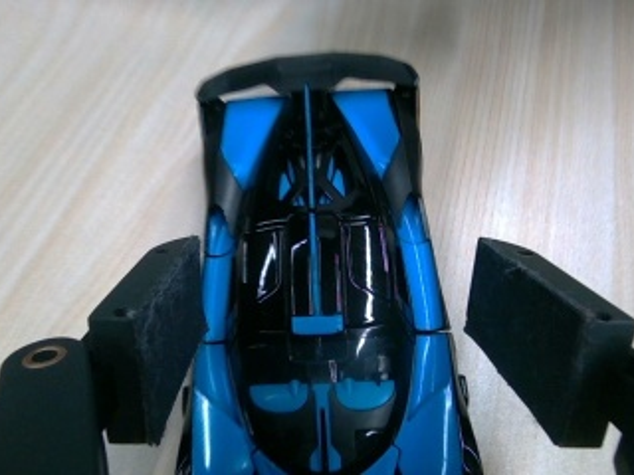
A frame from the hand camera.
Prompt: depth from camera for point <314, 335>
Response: roughly 101 millimetres

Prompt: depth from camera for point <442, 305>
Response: roughly 104 millimetres

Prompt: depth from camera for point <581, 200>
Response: roughly 149 millimetres

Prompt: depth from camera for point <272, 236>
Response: roughly 114 millimetres

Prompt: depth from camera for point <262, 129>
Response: roughly 129 millimetres

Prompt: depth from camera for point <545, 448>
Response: roughly 116 millimetres

